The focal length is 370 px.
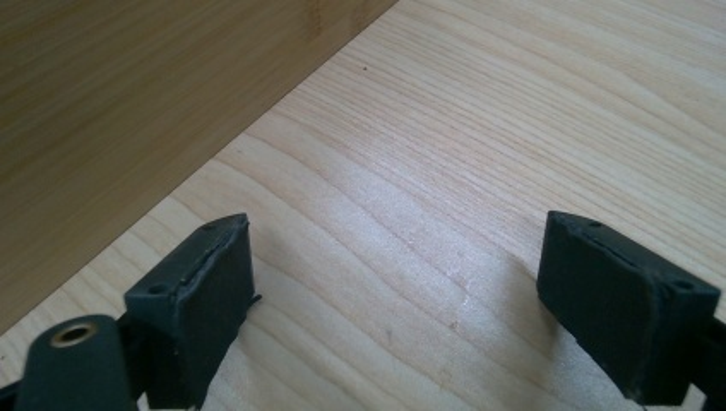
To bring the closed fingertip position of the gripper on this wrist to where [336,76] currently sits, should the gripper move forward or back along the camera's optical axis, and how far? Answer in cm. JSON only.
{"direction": "forward", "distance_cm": 2.9}

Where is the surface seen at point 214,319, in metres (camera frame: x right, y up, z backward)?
(-0.027, -0.021, -0.068)

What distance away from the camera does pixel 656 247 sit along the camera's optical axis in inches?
4.18

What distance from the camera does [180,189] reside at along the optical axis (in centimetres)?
11.6

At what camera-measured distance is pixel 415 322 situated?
96 millimetres

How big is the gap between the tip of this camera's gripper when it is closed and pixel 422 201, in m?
0.012

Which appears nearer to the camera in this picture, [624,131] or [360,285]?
[360,285]

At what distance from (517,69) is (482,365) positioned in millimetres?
109

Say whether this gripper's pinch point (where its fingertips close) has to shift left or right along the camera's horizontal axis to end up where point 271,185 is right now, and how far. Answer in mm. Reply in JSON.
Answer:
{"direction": "left", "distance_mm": 37}

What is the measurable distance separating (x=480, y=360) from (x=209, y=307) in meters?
0.065

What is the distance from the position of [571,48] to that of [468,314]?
119 mm

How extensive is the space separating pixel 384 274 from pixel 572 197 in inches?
2.51

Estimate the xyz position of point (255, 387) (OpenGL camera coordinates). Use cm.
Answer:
(-2.5, -4.4, -8.9)

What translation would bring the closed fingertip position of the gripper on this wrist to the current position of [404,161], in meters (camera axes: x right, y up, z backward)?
(0.005, 0.021, -0.009)

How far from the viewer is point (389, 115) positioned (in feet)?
0.430

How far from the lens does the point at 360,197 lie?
11.5 centimetres

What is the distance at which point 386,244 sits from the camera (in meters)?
0.107

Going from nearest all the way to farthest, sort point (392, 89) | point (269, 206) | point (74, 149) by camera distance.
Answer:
point (74, 149) → point (269, 206) → point (392, 89)

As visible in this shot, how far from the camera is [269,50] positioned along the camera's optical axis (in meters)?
0.118

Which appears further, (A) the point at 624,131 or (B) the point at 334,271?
(A) the point at 624,131

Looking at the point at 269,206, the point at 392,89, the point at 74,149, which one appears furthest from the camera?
the point at 392,89

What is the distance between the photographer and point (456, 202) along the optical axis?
4.47 inches

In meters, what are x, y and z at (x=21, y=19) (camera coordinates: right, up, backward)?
(-0.061, 0.033, -0.066)

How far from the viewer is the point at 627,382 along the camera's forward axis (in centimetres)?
6.1

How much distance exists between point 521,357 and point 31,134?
121 millimetres

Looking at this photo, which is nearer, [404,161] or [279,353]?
[279,353]

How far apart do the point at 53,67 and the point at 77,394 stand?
64mm
